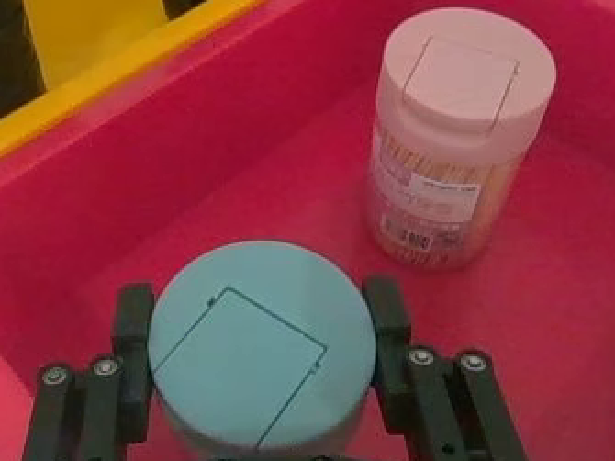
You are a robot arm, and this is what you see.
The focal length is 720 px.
Quick one: depth of the spot at pixel <219, 276>, in centimetres? About 15.6 cm.
Camera-to-spot at pixel <509, 160> range, in centimetres? About 21.8 cm.
Estimate the camera's range to the grey-lidded jar at <257, 346>. Report lengths in centimetres. About 14.8 cm.
